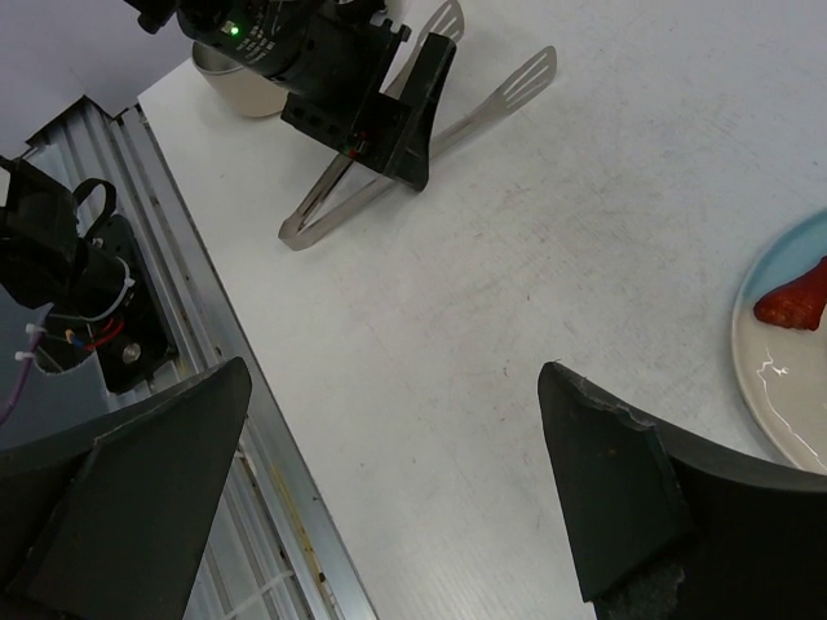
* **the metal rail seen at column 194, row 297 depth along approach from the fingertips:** 23.2 centimetres
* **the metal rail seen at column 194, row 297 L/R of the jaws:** left
